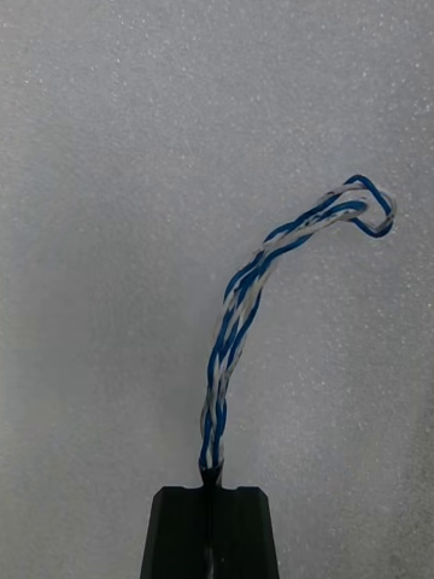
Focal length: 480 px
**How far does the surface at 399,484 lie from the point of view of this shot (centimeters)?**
Maybe 12.3 centimeters.

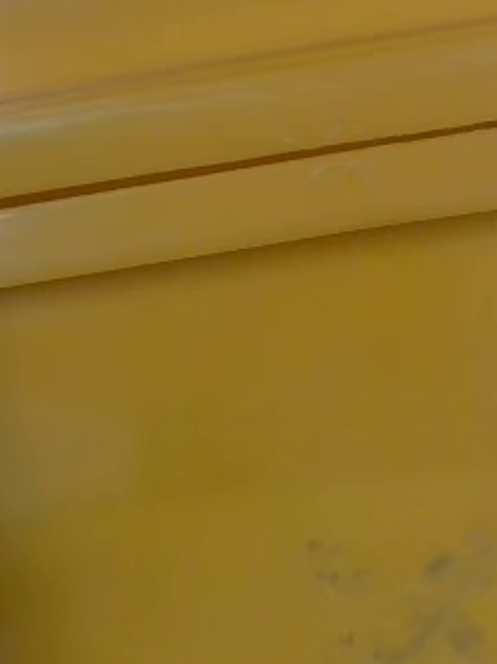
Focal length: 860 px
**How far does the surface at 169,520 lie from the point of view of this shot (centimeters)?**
Maybe 25.6 centimeters.

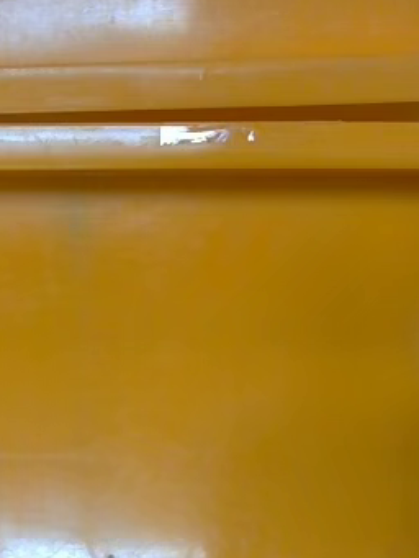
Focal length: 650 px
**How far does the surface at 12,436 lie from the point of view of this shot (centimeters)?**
Maybe 31.0 centimeters.

